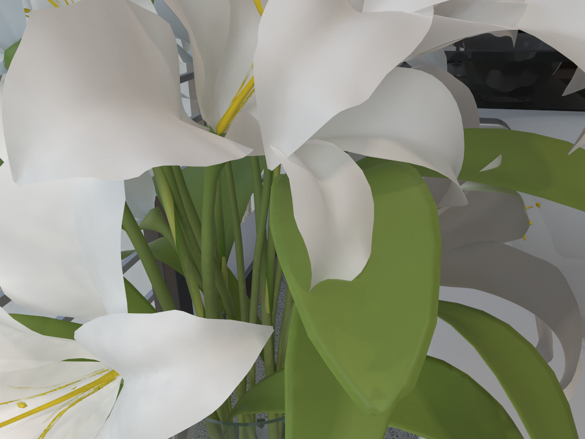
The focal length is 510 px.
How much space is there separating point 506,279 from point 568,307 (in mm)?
40

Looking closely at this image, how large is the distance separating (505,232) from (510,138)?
2.3 inches

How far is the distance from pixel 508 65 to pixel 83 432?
3.50 m

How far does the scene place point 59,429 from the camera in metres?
0.24

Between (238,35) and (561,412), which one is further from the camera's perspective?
(561,412)

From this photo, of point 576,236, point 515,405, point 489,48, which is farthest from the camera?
point 489,48

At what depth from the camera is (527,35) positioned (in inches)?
124

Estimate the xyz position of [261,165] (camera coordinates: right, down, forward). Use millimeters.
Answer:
(-28, -45, 461)

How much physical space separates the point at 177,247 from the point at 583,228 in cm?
212

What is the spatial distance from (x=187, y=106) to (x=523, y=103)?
2.29 metres

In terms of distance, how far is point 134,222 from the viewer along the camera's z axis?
284mm

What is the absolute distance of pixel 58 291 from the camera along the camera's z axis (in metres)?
0.22

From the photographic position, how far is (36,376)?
25cm

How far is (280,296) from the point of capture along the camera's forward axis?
1820 mm

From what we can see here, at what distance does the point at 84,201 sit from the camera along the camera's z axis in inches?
7.5

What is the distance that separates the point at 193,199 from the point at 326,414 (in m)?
0.30

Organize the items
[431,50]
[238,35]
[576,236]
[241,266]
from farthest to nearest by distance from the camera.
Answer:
[576,236] > [241,266] > [431,50] > [238,35]

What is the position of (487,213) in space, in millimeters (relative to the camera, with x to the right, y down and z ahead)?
(114, -1, 297)

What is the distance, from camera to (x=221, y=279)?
15.5 inches

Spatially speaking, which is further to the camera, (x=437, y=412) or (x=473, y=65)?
(x=473, y=65)

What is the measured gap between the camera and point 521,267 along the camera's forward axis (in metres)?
0.29

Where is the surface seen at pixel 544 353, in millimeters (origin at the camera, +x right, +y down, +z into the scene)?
(172, 95, 346)

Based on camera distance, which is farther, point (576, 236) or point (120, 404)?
point (576, 236)
